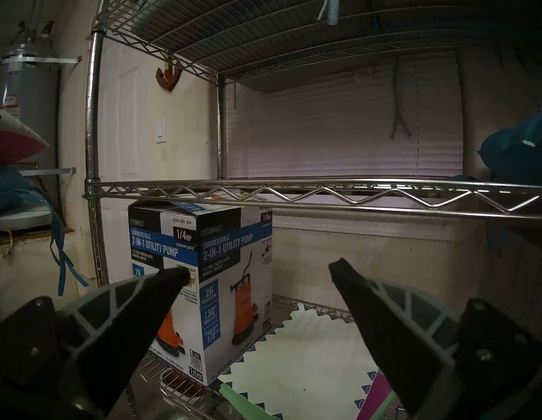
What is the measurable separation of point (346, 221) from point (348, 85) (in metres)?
0.436

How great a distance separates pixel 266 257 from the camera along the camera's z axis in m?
0.510

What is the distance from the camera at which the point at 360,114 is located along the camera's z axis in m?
0.723

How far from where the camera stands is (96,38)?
386 millimetres

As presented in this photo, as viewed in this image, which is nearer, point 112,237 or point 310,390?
point 310,390

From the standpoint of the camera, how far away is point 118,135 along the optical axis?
49.29 inches

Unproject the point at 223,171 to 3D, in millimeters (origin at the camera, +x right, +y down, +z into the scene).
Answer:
(-165, -138, 809)

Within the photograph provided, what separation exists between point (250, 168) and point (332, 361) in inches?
29.09

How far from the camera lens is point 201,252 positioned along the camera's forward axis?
14.04 inches

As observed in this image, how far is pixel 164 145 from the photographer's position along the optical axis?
40.46 inches

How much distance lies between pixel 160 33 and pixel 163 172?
66.9 centimetres

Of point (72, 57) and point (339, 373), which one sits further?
point (72, 57)

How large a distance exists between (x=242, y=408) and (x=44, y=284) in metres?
2.036

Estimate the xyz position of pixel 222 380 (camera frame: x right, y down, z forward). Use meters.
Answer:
(-0.082, 0.293, 0.367)

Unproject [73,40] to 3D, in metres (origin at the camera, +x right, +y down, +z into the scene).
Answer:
(-1.597, -1.392, 1.428)

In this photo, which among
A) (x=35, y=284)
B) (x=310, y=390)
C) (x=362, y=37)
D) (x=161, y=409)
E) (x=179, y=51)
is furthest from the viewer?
(x=35, y=284)

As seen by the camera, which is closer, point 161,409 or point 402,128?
point 402,128

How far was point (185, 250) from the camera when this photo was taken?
14.26 inches

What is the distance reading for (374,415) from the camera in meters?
0.291

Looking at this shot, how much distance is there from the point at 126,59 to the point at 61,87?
971 millimetres

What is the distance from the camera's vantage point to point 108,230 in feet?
4.646

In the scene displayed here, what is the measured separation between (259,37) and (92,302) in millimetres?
654

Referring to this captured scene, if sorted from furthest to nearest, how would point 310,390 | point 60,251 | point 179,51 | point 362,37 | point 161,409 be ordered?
point 161,409, point 179,51, point 362,37, point 60,251, point 310,390
